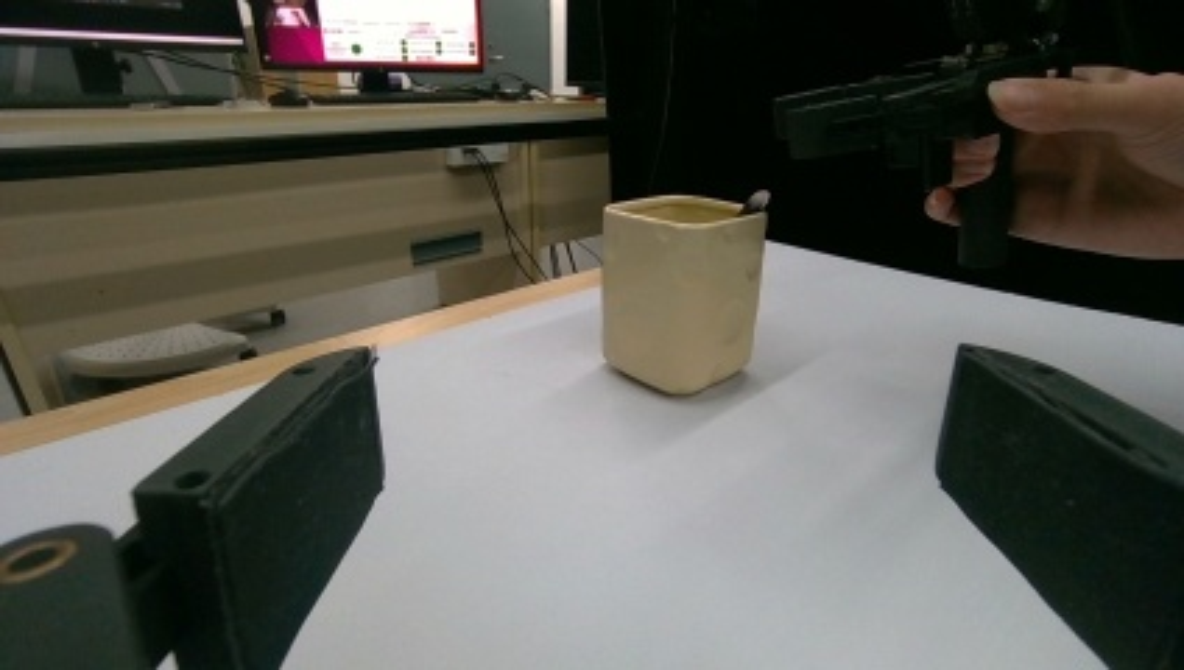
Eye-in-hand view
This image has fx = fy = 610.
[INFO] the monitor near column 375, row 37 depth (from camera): 163.3 cm
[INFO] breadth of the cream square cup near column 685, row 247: 9.8 cm
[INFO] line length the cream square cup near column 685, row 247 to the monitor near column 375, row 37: 163.5 cm
